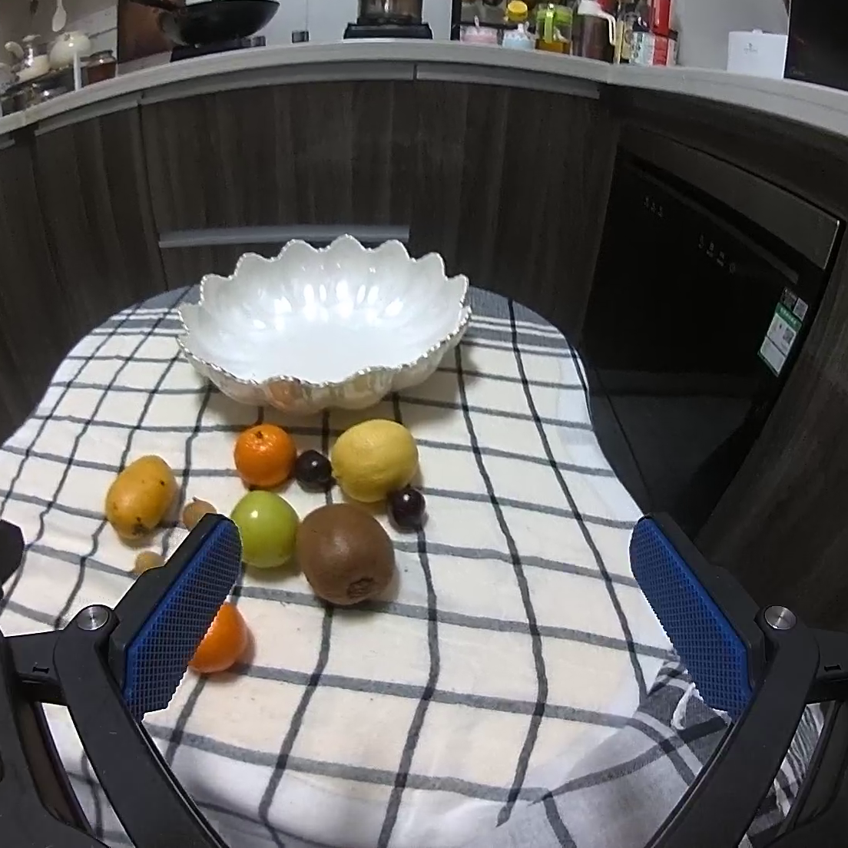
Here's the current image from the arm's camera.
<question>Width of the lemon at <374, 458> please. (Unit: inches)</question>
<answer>2.3 in.</answer>
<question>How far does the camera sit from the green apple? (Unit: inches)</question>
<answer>10.2 in.</answer>
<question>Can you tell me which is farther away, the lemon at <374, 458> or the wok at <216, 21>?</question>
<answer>The wok.</answer>
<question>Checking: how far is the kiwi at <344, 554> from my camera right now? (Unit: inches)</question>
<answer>9.5 in.</answer>
